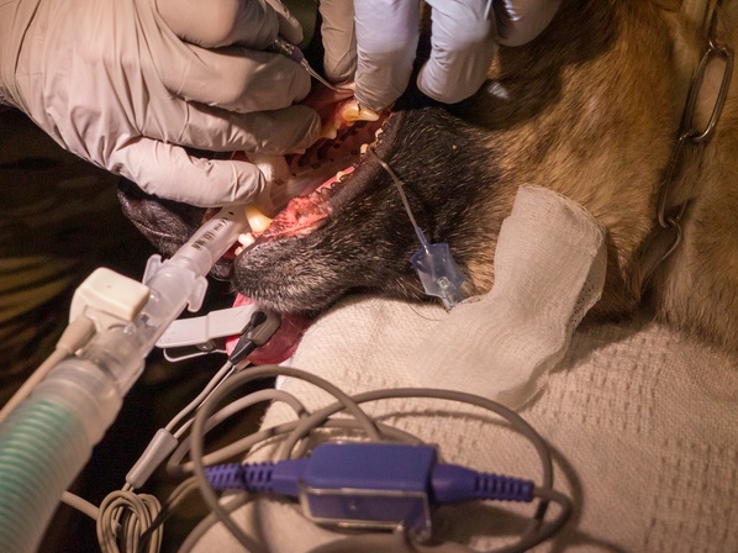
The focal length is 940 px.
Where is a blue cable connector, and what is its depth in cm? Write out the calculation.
Location: (370, 485)
Edges: (207, 478), (533, 490)
Apparent size = sqrt((533 - 207)^2 + (490 - 478)^2) = 326 px
Real size ≈ 11.3 cm
Distance from the camera = focal length * real size / apparent size = 940 * 11.3 / 326 = 32.6 cm
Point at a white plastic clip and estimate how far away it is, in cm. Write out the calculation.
Location: (206, 330)
Edges: (157, 346), (258, 310)
Apparent size = sqrt((258 - 157)^2 + (346 - 310)^2) = 107 px
Real size ≈ 5.0 cm
Distance from the camera = focal length * real size / apparent size = 940 * 5.0 / 107 = 43.9 cm
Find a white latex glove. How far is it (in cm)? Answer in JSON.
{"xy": [131, 59], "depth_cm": 41.1}
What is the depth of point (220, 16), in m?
0.39
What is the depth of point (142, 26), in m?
0.41
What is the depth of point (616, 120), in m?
0.40
